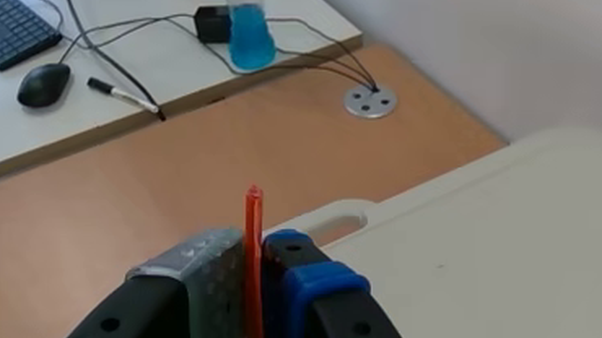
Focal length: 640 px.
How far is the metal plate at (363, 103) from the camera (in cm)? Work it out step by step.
Real size: about 7.2 cm
Edges: (345, 102), (396, 102)
Apparent size = 396 - 345 = 51 px
Depth = focal length * real size / apparent size = 640 * 7.2 / 51 = 90.4 cm
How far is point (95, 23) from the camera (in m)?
1.070
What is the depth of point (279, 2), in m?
1.089
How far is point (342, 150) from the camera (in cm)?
84.7
